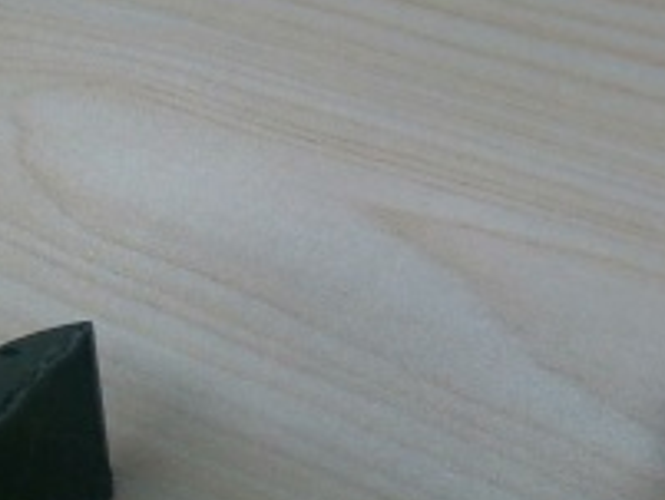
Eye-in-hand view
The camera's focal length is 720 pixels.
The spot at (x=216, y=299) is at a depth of 11.3 cm.
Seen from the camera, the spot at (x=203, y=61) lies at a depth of 14.1 cm.
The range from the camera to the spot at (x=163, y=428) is 10.2 cm.
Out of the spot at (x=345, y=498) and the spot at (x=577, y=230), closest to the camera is the spot at (x=345, y=498).
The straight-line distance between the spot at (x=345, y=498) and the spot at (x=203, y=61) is 8.7 cm.
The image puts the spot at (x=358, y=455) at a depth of 9.9 cm.
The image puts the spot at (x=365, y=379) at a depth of 10.5 cm.
